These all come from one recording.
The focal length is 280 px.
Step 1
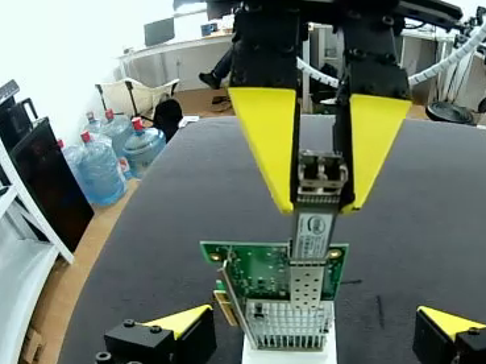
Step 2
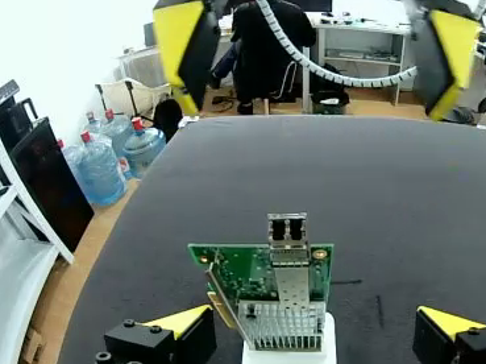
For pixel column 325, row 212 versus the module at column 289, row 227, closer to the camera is the module at column 289, row 227.
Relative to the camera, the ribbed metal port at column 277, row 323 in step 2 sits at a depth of 5.9 inches.
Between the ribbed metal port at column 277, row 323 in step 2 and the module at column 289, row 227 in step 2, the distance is 3.2 inches.
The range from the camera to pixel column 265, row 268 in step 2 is 4.8 inches.
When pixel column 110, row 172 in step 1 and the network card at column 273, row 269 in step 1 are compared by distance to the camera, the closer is the network card at column 273, row 269 in step 1.
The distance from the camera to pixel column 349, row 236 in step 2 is 11.5 inches.
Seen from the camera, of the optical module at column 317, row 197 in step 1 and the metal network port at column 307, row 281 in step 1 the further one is the metal network port.
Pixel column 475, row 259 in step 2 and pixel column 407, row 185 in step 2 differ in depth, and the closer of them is pixel column 475, row 259 in step 2.
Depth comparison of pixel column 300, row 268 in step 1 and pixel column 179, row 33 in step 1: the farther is pixel column 179, row 33 in step 1.
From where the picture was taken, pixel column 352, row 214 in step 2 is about 12.5 inches away.
